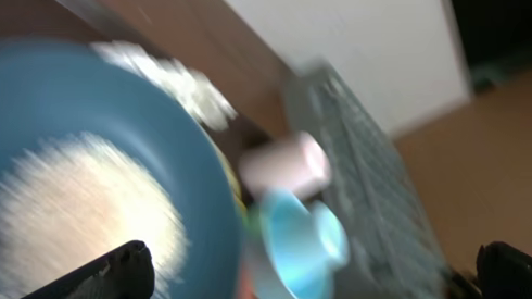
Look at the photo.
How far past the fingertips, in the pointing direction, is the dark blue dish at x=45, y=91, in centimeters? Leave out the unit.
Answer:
14.4
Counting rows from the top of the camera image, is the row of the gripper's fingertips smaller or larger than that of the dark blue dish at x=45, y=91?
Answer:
larger
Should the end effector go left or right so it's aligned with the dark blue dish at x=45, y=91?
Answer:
left
